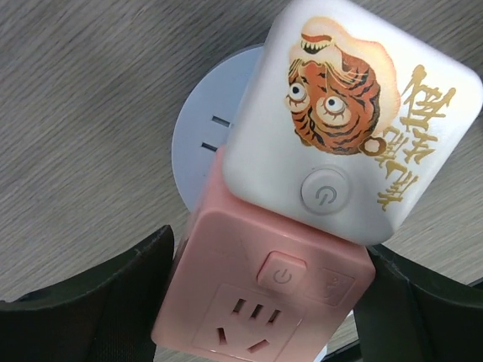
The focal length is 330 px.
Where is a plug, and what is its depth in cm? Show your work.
Position in the image: (354, 113)
Edge pixels: (291, 218), (398, 29)
Span in pixels = √((398 − 291)² + (218 − 29)²) = 217 px
Real span ≈ 5.4 cm
Depth = focal length × real span / span in pixels = 330 × 5.4 / 217 = 8.2 cm
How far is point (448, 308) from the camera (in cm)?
6.5
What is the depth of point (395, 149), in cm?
8.6
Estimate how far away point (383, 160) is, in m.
0.087
